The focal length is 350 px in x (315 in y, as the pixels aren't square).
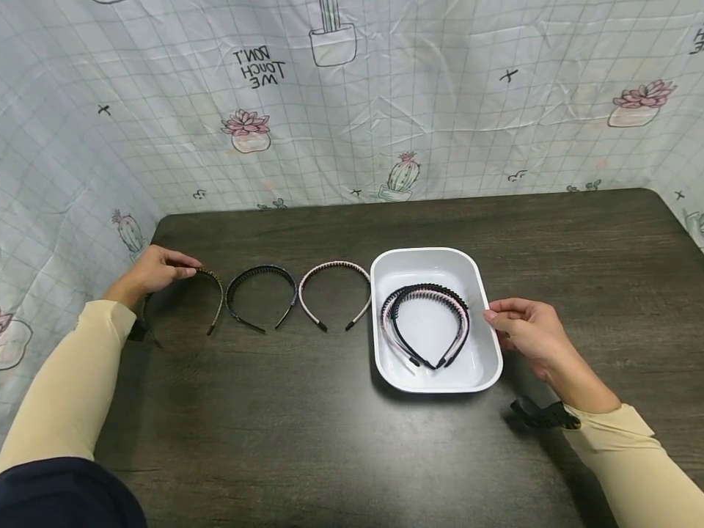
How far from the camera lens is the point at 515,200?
71.6 cm

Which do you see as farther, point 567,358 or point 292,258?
point 292,258

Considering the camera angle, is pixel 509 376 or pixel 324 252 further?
pixel 324 252

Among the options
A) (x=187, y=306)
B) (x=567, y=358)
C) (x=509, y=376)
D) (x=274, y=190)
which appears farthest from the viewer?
(x=274, y=190)

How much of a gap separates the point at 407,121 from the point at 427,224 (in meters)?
0.213

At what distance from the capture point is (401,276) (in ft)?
1.906

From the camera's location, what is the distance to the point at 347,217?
2.338 ft

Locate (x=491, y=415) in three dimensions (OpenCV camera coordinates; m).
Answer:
(0.188, 0.226, 0.484)

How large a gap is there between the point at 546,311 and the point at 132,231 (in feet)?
2.265

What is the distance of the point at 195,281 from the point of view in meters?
0.647

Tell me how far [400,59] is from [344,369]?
0.499 metres

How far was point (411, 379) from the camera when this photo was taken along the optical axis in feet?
1.631

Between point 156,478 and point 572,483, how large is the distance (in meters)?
0.521

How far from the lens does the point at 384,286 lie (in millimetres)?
590

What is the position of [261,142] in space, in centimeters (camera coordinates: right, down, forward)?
(-15.6, -23.1, 60.3)

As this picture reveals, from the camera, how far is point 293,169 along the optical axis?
65.0 cm

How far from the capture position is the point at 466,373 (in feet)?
1.652

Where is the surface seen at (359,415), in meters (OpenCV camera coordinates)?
(0.011, 0.233, 0.492)

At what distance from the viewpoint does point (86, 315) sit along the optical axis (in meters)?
0.430

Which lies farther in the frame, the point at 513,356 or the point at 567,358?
the point at 513,356

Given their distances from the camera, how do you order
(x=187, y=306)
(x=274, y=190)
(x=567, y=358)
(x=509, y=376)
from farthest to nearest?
1. (x=274, y=190)
2. (x=187, y=306)
3. (x=509, y=376)
4. (x=567, y=358)

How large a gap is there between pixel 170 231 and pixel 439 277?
0.543 meters

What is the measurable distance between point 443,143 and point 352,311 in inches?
14.00
